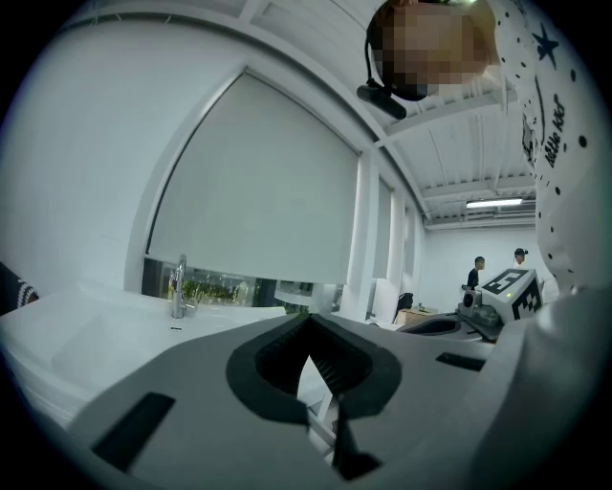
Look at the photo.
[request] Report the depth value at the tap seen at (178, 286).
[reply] 41.3 cm
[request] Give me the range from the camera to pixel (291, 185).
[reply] 98.7 cm
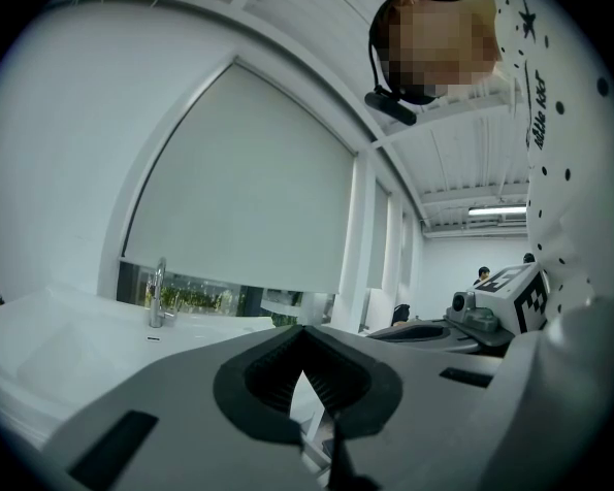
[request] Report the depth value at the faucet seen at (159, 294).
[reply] 38.5 cm
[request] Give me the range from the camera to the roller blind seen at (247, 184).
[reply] 83.5 cm
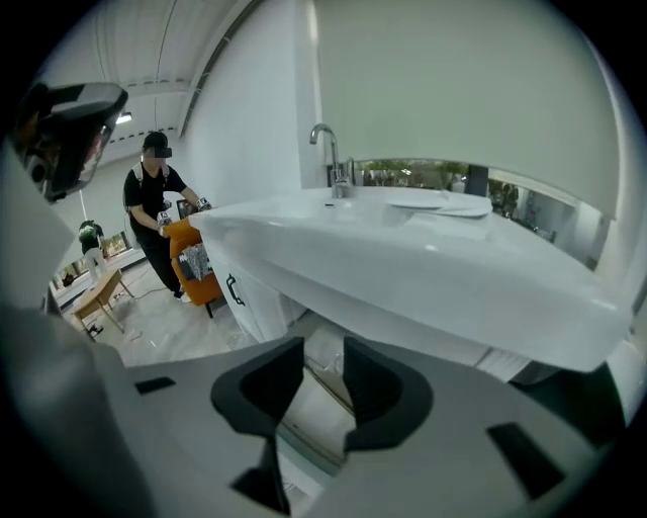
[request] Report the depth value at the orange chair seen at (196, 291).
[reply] 84.7 cm
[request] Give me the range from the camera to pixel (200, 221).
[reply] 36.2 cm
